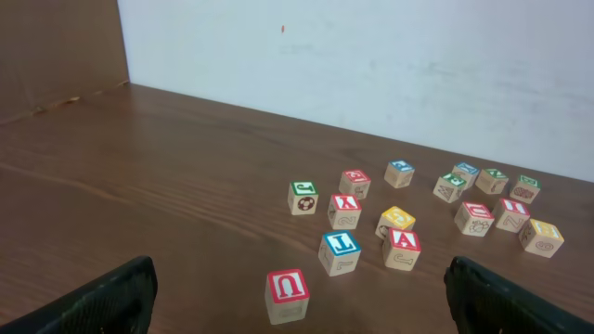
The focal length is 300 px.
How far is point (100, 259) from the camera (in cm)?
28.4
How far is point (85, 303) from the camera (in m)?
0.07
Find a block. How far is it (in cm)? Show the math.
Position in the image: (339, 253)
Edges: (318, 257), (360, 247)
Apparent size = √((360 − 318)² + (257 − 247)²) = 43 px
Real size ≈ 4.5 cm
Depth = focal length × real size ÷ apparent size = 300 × 4.5 ÷ 43 = 31.4 cm
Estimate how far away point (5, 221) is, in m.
0.31
